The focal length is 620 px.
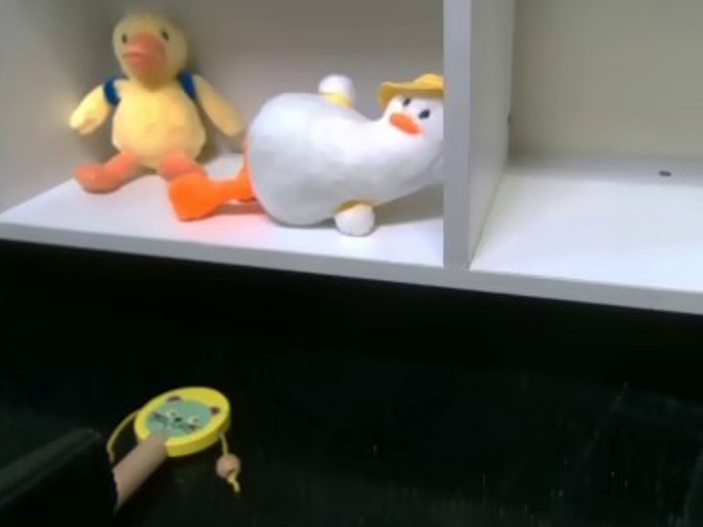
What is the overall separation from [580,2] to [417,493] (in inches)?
13.38

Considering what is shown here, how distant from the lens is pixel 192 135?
0.467 metres

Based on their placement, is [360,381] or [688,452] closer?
[688,452]

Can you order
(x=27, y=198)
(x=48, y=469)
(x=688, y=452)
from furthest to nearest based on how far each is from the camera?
(x=27, y=198)
(x=688, y=452)
(x=48, y=469)

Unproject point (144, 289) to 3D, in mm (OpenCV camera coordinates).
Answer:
(-160, 20, 504)

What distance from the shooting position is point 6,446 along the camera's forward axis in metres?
0.362

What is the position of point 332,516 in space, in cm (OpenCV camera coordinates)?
(-0.8, 12.0, 29.6)

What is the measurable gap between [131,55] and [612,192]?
1.114ft

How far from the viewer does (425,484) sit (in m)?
0.308

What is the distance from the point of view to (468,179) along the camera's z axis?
300 mm

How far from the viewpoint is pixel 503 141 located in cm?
41.8

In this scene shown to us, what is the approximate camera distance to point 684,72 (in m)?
0.416

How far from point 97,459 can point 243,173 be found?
304mm

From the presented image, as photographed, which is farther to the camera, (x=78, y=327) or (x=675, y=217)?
(x=78, y=327)

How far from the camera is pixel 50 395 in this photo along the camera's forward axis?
397mm

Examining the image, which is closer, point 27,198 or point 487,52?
point 487,52

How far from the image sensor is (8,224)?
0.414 m

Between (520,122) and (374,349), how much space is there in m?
0.210

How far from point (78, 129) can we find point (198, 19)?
0.121m

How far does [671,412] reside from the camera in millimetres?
335

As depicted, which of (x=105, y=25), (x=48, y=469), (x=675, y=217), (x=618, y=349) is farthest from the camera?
(x=105, y=25)

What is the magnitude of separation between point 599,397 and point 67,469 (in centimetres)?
32.4

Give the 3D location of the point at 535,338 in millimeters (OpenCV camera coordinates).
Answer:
(122, 50, 403)
